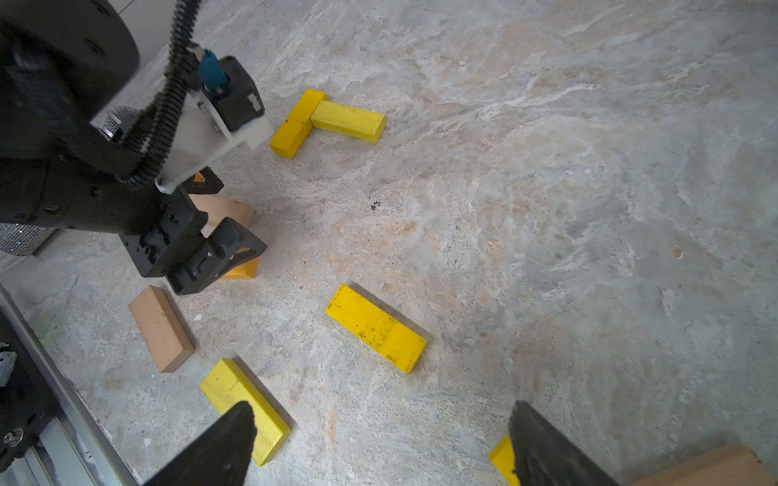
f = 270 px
Projected onto the approach axis, the distance from the fingertips to the yellow block at (377, 328) comes to 13 centimetres.
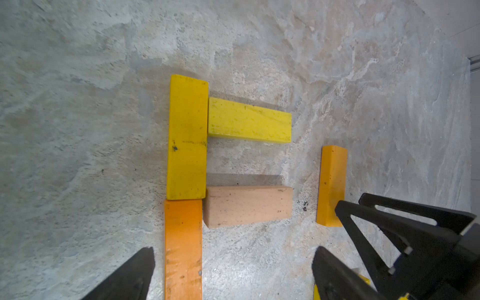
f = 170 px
Projected onto the approach axis, the distance from the fingertips to the tan bar at (248, 206) comes to 5 centimetres.
